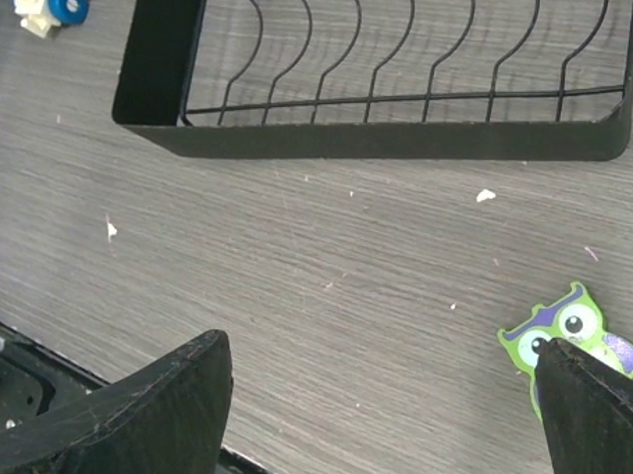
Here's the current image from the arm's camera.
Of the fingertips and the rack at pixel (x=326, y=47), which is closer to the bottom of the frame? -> The fingertips
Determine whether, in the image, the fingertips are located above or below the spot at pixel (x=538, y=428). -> Above
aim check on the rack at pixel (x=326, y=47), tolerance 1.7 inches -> No
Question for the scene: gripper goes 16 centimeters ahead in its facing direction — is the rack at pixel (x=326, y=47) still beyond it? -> Yes
